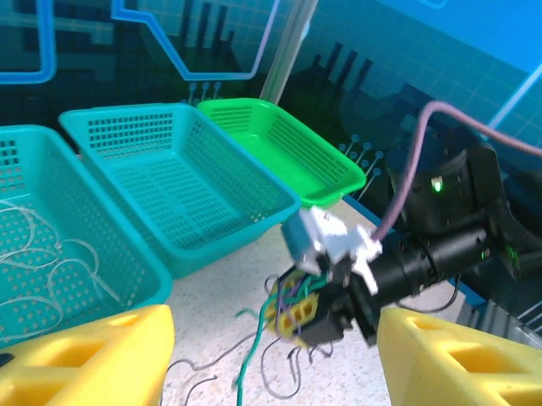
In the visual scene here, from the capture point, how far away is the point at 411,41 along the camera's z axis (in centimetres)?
67.9

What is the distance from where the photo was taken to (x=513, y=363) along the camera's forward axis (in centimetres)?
6.2

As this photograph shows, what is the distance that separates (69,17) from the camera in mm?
476

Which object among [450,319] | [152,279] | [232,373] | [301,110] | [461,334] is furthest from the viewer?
[301,110]

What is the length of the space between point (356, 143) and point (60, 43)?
0.631 metres

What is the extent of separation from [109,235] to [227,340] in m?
0.206

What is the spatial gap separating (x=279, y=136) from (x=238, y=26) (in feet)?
0.922

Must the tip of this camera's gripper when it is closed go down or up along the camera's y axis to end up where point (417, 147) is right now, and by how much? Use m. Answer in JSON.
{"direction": "up", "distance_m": 0.071}

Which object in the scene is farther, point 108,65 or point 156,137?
point 156,137

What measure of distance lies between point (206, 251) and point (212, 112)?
0.451 m

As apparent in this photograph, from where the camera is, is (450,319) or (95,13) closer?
(95,13)

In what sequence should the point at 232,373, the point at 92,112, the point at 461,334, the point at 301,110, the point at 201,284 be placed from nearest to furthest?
the point at 461,334
the point at 232,373
the point at 201,284
the point at 92,112
the point at 301,110

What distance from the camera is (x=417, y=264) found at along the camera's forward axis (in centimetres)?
26.5

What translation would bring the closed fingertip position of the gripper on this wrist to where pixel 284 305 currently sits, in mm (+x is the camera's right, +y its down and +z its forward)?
(11, 57, 197)

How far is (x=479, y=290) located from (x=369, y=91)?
1.686 ft

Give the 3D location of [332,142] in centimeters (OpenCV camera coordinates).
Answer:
(16.1, -15.7, 86.4)

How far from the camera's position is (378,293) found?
26.7cm

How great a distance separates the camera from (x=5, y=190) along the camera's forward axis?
1.576 ft

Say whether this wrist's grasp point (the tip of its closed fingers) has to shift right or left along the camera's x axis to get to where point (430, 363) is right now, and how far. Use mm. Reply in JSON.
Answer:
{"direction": "right", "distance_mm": 30}

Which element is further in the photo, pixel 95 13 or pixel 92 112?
pixel 92 112

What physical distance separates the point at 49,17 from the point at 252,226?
0.410 m

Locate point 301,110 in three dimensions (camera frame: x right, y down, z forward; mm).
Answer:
(84, -250, 894)

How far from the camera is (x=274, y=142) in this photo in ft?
2.912

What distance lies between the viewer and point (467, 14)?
1.992ft

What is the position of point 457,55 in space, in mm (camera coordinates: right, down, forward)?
(364, -287, 635)

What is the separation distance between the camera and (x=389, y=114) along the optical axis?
75.1 cm

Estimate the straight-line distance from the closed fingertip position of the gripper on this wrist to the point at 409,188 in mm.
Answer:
178
